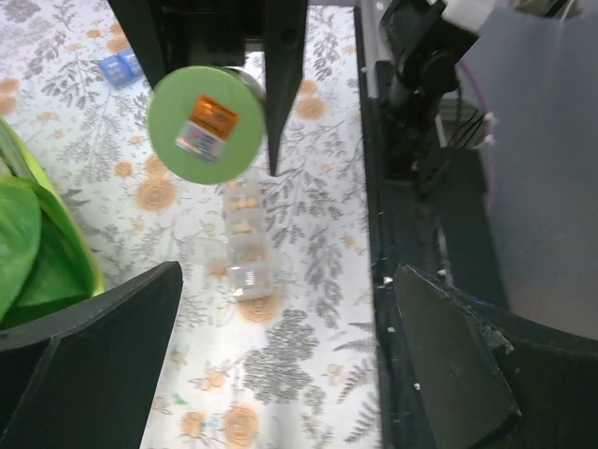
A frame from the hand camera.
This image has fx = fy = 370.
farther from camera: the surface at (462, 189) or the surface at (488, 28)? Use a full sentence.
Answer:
In this photo, of the surface at (462, 189) and the surface at (488, 28), the more distant one is the surface at (488, 28).
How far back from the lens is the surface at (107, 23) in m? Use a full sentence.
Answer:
The surface at (107, 23) is at a depth of 0.56 metres.
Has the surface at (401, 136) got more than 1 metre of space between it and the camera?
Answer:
nope
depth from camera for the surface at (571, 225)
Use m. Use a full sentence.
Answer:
The range from the camera to the surface at (571, 225) is 0.39 metres.
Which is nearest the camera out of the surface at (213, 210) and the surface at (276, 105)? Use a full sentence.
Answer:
Of the surface at (213, 210) and the surface at (276, 105), the lower depth value goes to the surface at (276, 105).
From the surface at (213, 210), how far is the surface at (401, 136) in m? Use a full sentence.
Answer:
The 3D distance between the surface at (213, 210) and the surface at (401, 136) comes to 0.24 metres.
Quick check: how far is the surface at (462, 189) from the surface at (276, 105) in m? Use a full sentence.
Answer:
Between the surface at (462, 189) and the surface at (276, 105), the distance is 0.29 metres.
